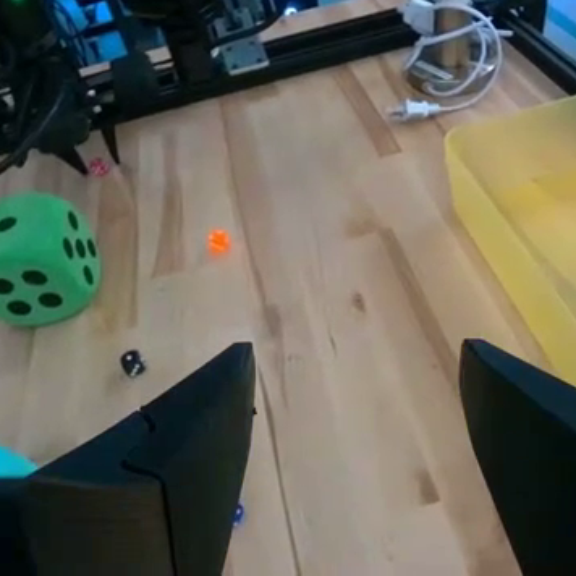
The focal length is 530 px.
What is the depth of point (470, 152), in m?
0.426
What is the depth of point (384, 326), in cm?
38.2
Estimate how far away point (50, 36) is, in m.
0.435
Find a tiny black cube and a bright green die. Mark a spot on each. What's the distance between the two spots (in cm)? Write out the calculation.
Tiny black cube: pixel (133, 364), depth ≈ 38.1 cm
Bright green die: pixel (28, 251), depth ≈ 38.0 cm
Difference in the image plane ≈ 11.2 cm
Depth difference = 38.1 − 38.0 = 0.1 cm
Straight-line distance = √(difference in the image plane² + depth difference²) = √(11.2² + 0.1²) = 11.2 cm
